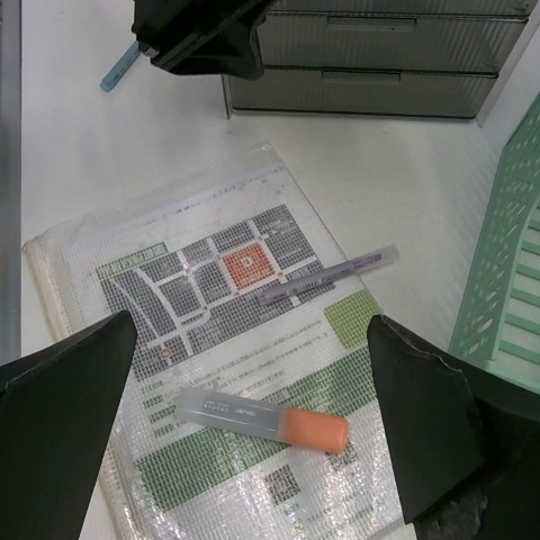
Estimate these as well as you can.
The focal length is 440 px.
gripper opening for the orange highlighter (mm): 23
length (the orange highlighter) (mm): 119
